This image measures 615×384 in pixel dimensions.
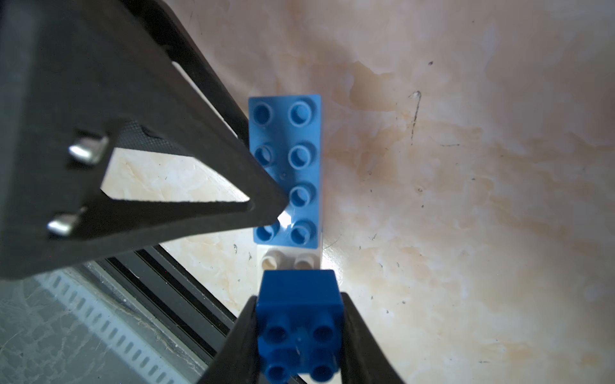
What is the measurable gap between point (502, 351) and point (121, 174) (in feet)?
1.170

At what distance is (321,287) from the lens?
3.41 inches

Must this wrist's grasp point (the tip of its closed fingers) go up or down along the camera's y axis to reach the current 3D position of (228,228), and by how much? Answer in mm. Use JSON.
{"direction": "up", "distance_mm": 35}

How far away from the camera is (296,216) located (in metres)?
0.102

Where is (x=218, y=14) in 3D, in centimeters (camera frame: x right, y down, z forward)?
(-6.2, -12.2, 16.3)

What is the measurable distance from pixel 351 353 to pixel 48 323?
0.345 m

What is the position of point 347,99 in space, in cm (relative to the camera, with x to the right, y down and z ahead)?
(3.5, -6.0, 16.1)

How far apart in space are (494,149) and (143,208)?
21.0 cm

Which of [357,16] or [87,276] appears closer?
[357,16]

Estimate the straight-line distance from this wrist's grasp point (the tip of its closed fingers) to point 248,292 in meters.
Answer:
0.121

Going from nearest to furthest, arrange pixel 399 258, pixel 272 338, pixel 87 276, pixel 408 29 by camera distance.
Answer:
1. pixel 272 338
2. pixel 408 29
3. pixel 399 258
4. pixel 87 276

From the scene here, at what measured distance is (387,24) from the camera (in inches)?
5.89

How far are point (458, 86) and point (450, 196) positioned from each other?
0.073 metres

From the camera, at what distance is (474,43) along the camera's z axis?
145 mm

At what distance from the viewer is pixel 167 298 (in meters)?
0.211

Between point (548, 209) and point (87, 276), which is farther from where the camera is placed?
point (87, 276)

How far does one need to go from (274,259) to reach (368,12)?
0.164 m

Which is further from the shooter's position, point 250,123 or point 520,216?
point 520,216

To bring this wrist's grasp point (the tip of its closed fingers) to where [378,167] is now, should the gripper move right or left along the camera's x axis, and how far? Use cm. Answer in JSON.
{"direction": "right", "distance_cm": 5.9}

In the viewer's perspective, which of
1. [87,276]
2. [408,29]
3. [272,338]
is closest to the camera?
[272,338]

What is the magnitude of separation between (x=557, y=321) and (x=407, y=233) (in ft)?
0.423

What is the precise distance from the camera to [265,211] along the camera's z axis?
0.302 ft

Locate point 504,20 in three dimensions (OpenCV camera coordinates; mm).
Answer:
(134, -101, 141)

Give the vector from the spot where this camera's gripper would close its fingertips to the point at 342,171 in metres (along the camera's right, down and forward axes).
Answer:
(0.032, -0.062, 0.074)

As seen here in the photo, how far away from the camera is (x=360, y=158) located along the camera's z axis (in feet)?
0.545

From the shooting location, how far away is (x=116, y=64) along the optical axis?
0.042 meters

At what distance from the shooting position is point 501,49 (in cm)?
14.3
